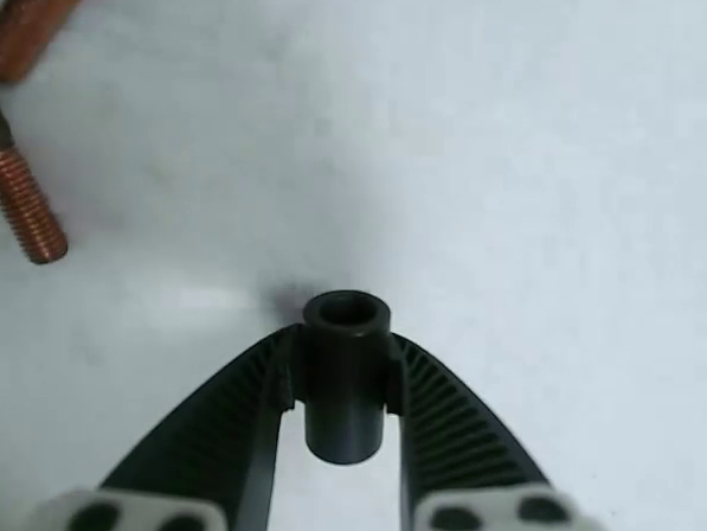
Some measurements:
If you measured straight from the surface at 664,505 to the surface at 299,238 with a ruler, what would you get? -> 136 millimeters
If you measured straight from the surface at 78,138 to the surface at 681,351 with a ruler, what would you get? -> 157 millimeters
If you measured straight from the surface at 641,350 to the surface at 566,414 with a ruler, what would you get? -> 27 millimeters
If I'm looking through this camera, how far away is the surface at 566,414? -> 148 millimeters
